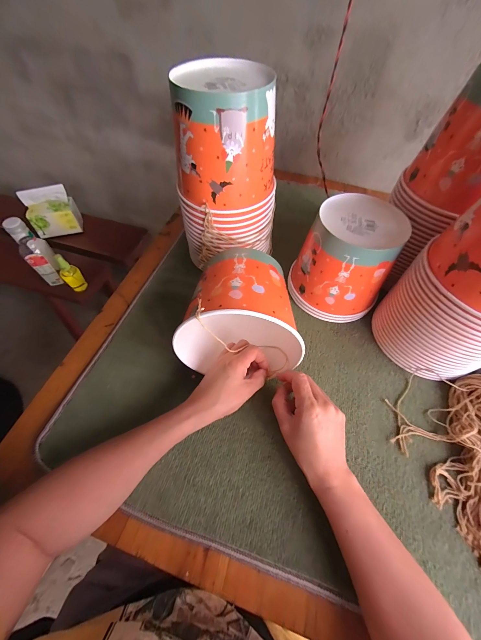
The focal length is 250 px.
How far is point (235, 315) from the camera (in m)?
0.287
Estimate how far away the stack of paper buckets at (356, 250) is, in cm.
42.2
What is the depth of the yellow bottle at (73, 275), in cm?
70.9
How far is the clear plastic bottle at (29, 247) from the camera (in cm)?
66.8
